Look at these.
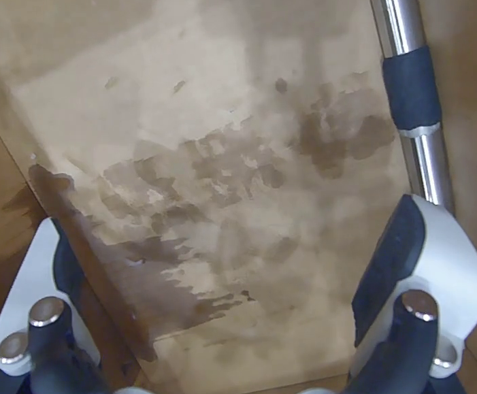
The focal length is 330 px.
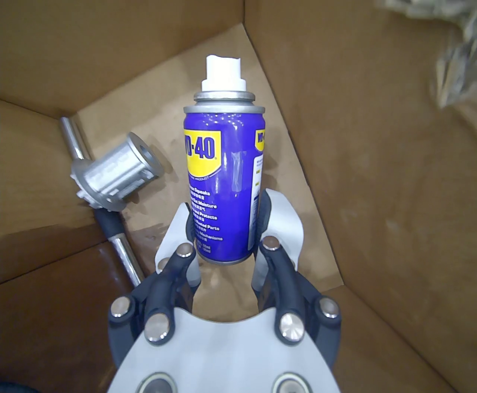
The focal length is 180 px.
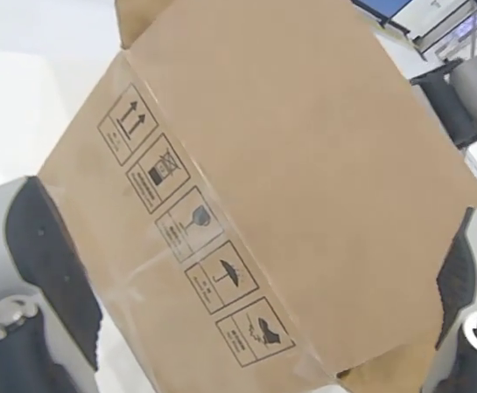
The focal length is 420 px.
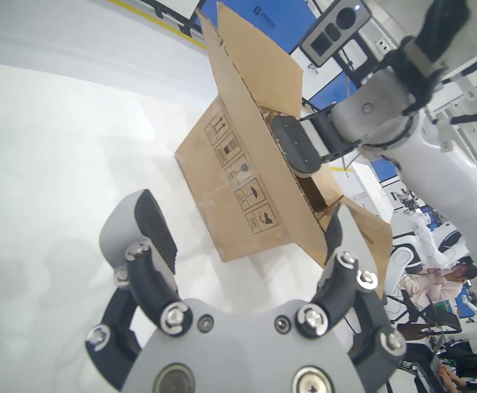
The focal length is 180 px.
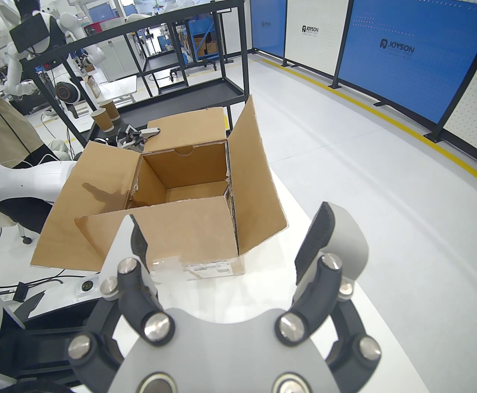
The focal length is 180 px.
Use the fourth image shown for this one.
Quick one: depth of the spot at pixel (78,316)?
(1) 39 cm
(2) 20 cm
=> 2
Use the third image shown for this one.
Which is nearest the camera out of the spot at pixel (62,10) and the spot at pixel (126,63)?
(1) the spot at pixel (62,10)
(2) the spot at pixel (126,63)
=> 2
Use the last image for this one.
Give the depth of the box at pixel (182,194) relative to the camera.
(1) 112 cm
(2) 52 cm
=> 2
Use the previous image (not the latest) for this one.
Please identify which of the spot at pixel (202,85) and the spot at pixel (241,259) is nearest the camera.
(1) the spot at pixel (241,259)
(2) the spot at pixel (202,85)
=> 1
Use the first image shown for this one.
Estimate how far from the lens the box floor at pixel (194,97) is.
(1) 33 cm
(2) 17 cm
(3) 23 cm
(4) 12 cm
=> 2
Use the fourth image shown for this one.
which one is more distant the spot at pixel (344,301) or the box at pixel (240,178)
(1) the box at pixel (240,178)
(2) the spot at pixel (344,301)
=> 1
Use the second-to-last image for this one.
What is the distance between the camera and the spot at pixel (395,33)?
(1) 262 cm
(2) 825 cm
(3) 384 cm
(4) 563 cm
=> 3
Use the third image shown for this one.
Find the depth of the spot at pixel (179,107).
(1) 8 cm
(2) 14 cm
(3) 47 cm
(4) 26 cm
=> 4
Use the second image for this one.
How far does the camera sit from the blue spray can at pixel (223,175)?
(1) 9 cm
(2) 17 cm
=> 1
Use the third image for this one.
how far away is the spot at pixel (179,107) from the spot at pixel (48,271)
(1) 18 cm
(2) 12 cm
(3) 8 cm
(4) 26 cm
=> 1
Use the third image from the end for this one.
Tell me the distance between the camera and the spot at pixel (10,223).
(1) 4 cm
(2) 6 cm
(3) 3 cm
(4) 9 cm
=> 4
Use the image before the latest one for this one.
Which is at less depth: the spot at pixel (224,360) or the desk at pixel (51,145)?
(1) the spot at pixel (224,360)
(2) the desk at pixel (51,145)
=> 1
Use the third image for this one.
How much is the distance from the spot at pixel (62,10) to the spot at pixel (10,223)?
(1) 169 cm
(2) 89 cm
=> 1
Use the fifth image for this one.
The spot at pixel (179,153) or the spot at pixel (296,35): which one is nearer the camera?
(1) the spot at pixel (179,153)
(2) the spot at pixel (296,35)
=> 1
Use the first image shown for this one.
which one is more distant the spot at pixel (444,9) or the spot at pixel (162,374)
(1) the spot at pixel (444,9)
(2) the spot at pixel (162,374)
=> 2
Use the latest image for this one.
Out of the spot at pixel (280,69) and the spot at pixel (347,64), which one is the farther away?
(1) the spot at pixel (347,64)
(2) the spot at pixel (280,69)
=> 2
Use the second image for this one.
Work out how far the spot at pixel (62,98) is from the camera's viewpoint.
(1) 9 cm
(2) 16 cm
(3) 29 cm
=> 2
